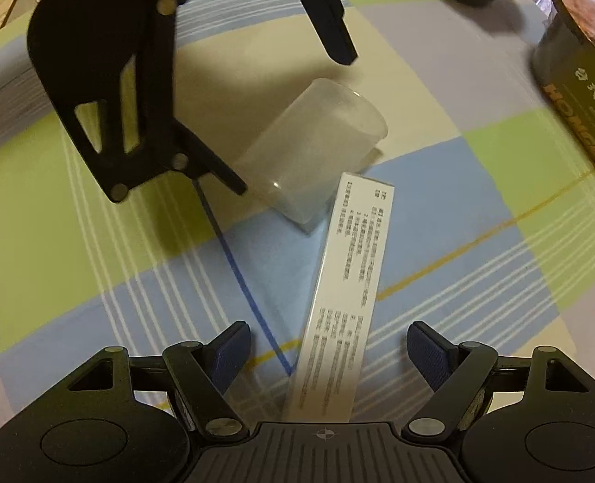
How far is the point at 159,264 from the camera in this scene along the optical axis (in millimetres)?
171

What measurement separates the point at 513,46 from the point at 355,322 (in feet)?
1.014

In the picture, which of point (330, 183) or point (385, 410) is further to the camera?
point (330, 183)

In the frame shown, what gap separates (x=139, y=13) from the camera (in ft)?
0.287

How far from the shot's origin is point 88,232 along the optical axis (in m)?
0.171

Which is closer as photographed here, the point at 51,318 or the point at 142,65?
the point at 142,65

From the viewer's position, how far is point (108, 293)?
165 millimetres

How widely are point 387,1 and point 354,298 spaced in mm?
260

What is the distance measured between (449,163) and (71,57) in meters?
0.208

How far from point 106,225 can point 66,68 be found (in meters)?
0.109

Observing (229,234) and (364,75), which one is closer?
(229,234)

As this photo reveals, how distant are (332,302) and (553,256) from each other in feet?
0.570

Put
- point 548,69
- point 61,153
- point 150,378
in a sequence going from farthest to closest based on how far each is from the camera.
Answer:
point 548,69 → point 61,153 → point 150,378

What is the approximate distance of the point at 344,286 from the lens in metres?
0.137

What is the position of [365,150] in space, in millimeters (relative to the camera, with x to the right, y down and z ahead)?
(39, -54, 196)

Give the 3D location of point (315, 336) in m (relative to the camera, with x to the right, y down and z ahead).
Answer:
(0.007, 0.037, 0.132)

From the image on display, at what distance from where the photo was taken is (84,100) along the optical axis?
0.298ft

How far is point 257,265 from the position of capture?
6.93 inches

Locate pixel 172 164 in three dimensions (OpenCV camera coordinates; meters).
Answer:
(-0.052, -0.032, 0.133)

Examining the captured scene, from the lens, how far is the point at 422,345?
12.1 cm

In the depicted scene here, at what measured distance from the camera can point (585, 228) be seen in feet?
0.663

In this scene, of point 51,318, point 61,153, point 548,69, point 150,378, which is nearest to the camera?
point 150,378

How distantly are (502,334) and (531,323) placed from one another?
0.088ft
